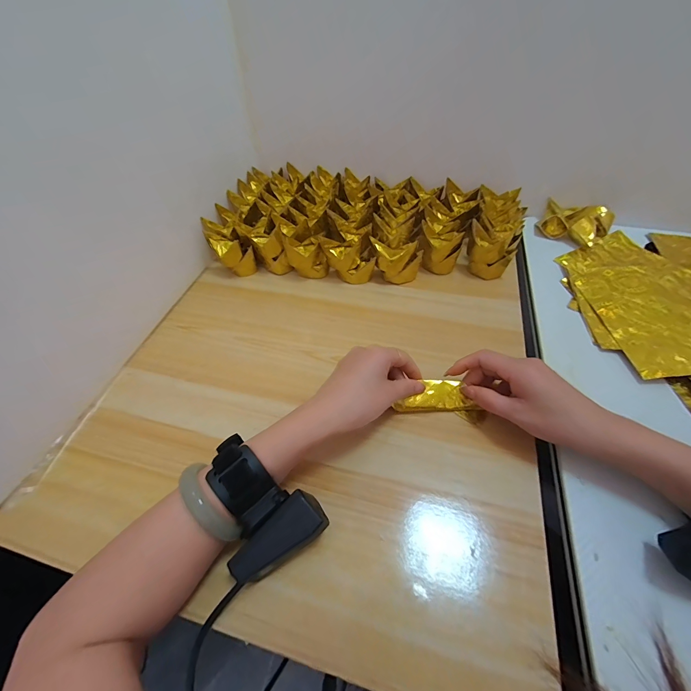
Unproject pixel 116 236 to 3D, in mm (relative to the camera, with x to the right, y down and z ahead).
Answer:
(-312, -148, 439)

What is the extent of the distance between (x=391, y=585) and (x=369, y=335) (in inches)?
9.90

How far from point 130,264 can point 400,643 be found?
0.512 meters

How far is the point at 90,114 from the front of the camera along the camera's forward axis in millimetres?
422

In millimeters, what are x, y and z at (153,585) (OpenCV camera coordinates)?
(-120, 150, 203)

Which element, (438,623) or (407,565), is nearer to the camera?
(438,623)

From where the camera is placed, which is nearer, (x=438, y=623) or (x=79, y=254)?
(x=438, y=623)

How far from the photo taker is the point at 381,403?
28.3 cm

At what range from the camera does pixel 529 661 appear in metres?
0.213

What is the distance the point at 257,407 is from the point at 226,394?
40 millimetres

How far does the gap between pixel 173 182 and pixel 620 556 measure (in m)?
0.664

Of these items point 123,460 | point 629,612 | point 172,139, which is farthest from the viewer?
point 172,139

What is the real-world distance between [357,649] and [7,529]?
0.307 m

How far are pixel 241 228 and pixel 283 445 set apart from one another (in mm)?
341

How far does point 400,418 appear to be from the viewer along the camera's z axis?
1.073 feet

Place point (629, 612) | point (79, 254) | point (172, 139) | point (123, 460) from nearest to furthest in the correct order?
point (629, 612) < point (123, 460) < point (79, 254) < point (172, 139)

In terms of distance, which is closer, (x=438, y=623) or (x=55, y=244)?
(x=438, y=623)

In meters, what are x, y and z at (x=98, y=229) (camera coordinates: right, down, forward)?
(-0.324, -0.152, 0.425)

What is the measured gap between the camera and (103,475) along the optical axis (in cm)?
30.1

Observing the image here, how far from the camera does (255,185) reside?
574 millimetres

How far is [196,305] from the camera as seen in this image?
449mm

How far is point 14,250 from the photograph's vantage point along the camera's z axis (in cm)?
35.4

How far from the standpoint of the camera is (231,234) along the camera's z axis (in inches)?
18.70
